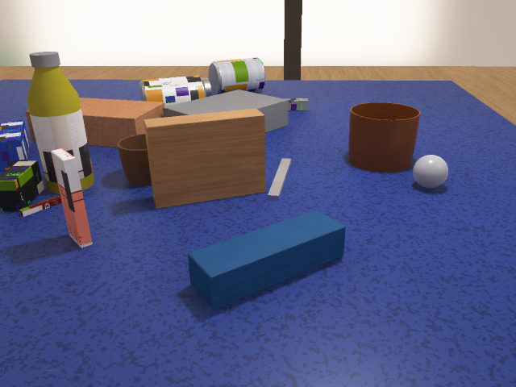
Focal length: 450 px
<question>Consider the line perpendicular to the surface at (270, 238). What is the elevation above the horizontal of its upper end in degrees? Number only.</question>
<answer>90</answer>
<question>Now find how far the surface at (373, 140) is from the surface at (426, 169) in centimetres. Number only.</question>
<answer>8.0</answer>
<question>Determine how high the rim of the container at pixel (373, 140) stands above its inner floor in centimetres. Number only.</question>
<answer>6.8</answer>
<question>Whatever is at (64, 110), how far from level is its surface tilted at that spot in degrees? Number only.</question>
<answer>90</answer>
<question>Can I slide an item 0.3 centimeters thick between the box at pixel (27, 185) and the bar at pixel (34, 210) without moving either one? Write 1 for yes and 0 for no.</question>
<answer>1</answer>
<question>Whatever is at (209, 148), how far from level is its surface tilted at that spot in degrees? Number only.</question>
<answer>90</answer>
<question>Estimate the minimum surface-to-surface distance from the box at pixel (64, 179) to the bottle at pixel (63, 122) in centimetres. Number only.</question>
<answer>10.5</answer>
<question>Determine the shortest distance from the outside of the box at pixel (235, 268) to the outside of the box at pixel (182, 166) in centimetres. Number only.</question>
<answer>11.7</answer>
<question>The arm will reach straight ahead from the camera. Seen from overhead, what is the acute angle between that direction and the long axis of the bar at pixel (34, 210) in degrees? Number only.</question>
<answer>42</answer>
